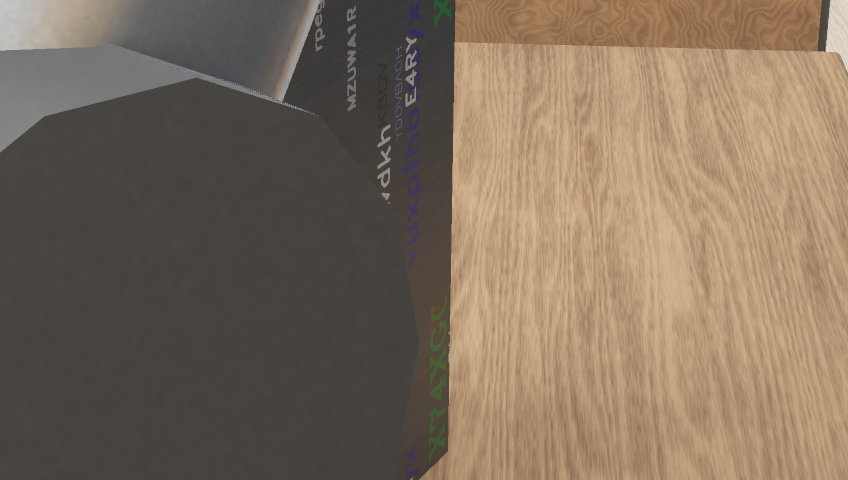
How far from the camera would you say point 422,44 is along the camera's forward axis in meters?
0.523

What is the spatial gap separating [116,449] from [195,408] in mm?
12

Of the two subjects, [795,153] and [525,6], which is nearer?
[795,153]

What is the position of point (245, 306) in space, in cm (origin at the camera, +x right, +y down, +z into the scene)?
(-2.3, 0.8, 26.2)

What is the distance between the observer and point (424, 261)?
21.61 inches

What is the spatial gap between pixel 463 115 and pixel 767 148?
0.411ft

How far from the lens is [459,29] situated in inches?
42.73

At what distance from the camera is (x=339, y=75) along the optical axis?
0.485 metres

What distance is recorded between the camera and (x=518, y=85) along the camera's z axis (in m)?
0.887

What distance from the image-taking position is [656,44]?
108.3cm

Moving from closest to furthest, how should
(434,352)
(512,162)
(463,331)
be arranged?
(434,352)
(463,331)
(512,162)

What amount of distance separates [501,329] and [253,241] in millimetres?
408

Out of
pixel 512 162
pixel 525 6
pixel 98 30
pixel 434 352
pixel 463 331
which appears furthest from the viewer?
pixel 525 6

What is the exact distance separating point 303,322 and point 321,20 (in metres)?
0.211

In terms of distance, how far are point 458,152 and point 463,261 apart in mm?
106

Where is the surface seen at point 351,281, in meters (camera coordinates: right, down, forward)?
(-0.010, 0.006, 0.274)

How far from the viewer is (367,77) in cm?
49.9

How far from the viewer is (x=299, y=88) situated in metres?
0.469

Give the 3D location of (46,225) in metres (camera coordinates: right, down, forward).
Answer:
(-0.043, -0.002, 0.237)

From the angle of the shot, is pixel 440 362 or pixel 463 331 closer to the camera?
pixel 440 362

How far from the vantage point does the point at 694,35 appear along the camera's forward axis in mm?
1080

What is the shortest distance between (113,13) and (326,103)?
227mm

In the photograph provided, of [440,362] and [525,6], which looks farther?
[525,6]
